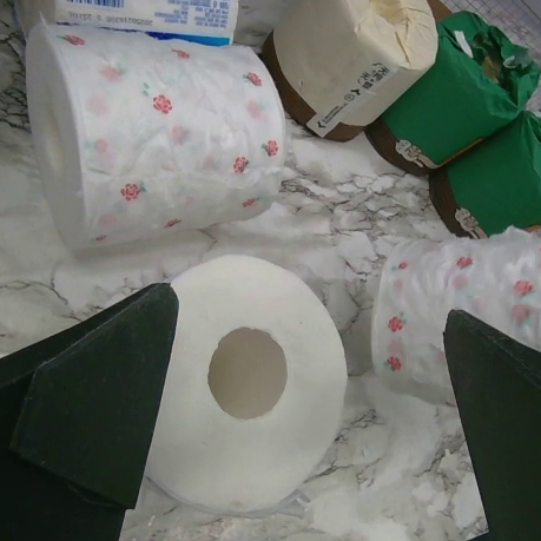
Prompt: Scanning this image left to right, as in English, would you reach the rose-printed roll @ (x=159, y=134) before or after the centre?
Response: before

Prompt: If paint floods the photo upward from the bottom, does the rose-printed roll stay clear of it longer than the blue-and-white pack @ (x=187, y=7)?
Response: no

Prompt: Relative to the blue-and-white pack, is steering to the left a move toward or away from it?
Response: toward

Prompt: To nudge the blue-and-white pack with the gripper, which way should the gripper head, left or right, from the camera's view?
Response: left

Prompt: If the rose-printed roll were slid sideways to the farther side edge of the photo, which edge would it reach, right or left?
Response: right

Prompt: Treating the picture as a map oriented with south at the top, which is further south: the blue-and-white pack or the rose-printed roll?
Response: the blue-and-white pack

